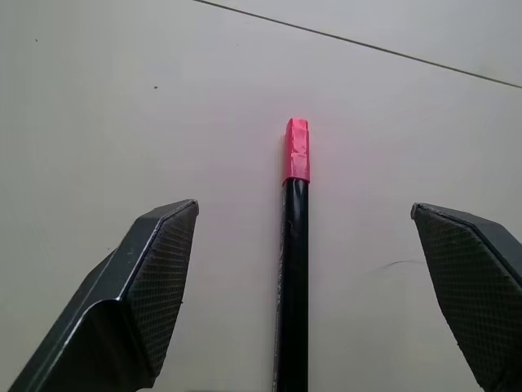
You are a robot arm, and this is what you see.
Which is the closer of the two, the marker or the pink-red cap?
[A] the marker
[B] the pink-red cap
A

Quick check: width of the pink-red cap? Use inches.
0.4 inches

